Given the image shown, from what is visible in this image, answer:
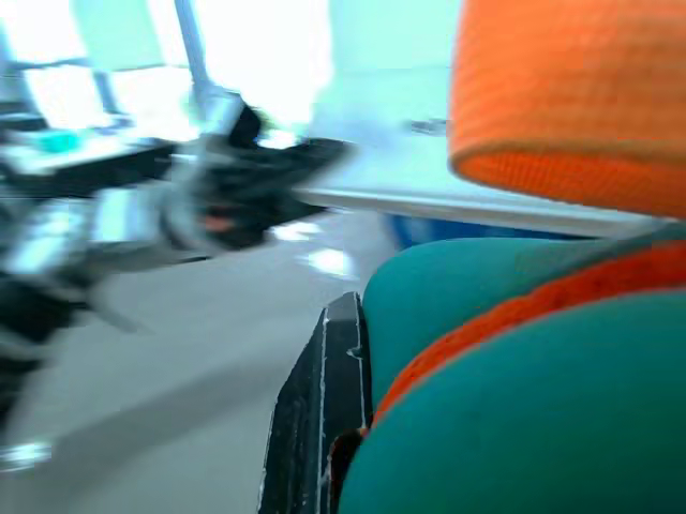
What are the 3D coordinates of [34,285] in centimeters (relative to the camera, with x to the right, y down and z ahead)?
(-19.7, 1.9, 27.2)

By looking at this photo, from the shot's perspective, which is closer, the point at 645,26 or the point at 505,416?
the point at 505,416

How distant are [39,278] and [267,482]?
27.5 centimetres

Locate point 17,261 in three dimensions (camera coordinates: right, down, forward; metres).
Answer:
(-0.207, 0.003, 0.271)

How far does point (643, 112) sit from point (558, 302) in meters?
0.033

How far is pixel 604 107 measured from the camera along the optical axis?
0.212 ft

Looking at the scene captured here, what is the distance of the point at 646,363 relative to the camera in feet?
0.133

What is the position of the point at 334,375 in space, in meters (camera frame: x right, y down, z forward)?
(0.000, 0.019, 0.066)

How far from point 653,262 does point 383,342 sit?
0.039 meters

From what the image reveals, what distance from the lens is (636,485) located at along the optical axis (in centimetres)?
3.8

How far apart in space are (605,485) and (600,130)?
5.1 centimetres

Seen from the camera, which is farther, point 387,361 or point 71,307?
point 71,307

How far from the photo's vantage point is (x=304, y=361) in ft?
0.244

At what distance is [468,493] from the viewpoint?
0.043m

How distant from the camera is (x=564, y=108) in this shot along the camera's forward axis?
0.068 meters

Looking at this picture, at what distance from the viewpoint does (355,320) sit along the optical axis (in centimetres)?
8.0

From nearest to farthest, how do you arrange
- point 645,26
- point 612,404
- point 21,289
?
point 612,404 → point 645,26 → point 21,289

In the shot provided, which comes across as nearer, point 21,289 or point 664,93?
point 664,93

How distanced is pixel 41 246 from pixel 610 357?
0.324 metres

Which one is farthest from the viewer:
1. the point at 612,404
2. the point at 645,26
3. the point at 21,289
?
the point at 21,289

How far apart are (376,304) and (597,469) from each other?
0.049 meters

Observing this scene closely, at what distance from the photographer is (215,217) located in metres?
0.273

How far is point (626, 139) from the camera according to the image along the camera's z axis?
6.3 centimetres
